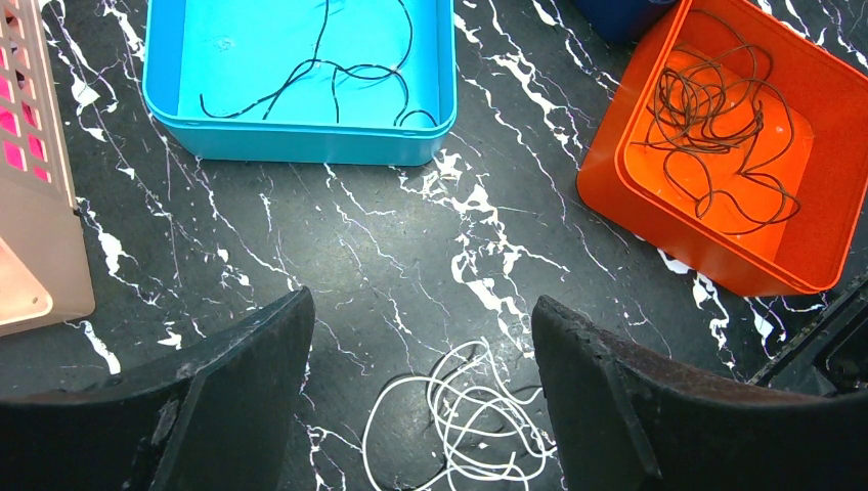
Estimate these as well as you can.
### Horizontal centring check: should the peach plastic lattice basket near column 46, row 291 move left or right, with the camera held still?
right

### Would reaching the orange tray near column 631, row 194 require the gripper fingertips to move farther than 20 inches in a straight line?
no

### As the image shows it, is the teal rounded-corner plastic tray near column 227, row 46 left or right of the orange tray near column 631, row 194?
left

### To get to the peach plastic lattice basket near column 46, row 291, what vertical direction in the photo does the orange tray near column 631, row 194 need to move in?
down

